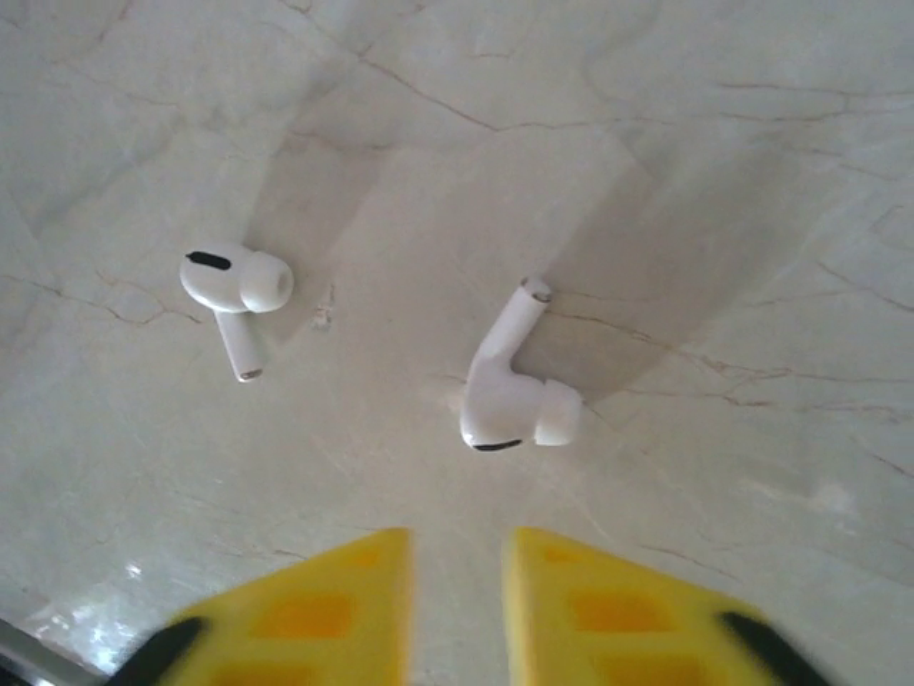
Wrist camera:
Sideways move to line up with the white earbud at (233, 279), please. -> 47 mm to the left, approximately.
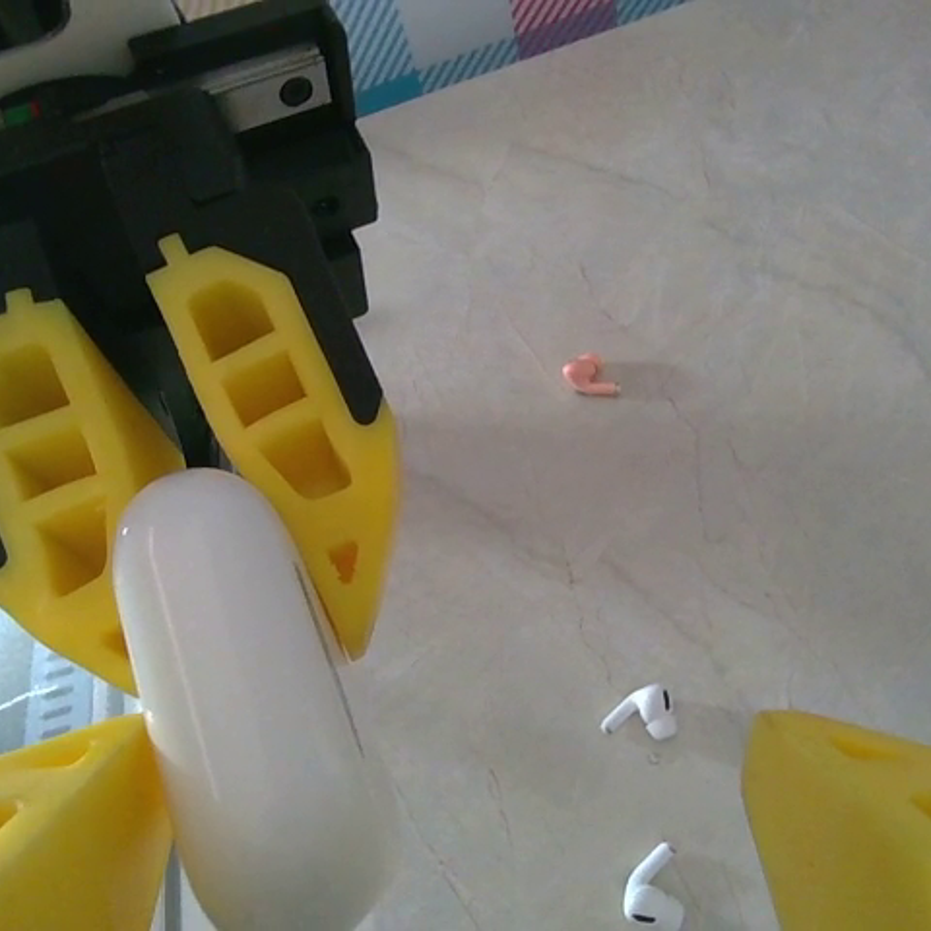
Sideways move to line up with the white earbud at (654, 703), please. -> 85 mm to the right, approximately.
